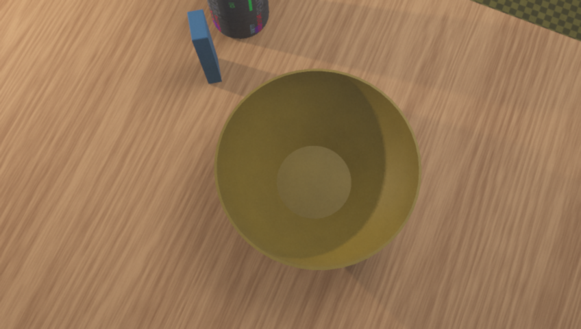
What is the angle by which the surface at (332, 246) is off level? 52 degrees
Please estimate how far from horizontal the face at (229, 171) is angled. 60 degrees
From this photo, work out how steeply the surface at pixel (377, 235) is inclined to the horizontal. 60 degrees
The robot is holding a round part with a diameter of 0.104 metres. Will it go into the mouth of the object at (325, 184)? yes
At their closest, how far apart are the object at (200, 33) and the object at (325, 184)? 0.066 metres
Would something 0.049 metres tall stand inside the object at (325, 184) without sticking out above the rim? yes
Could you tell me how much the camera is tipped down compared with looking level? 76 degrees
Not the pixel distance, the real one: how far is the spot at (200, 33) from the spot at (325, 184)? 0.220 metres
